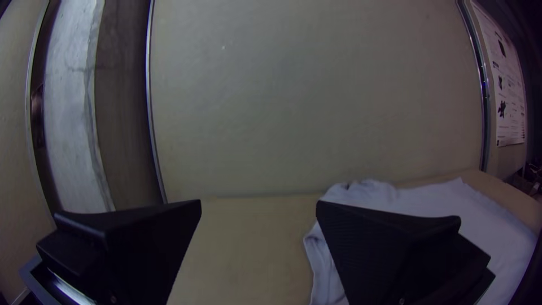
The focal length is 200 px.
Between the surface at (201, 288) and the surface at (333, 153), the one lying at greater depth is the surface at (333, 153).
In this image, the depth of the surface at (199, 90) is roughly 56.3 centimeters.
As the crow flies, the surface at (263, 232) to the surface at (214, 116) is 36.4 centimeters.
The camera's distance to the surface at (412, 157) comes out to 53.4 centimeters.
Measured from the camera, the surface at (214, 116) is 57.8 centimeters away.
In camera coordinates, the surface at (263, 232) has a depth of 41.2 centimeters.
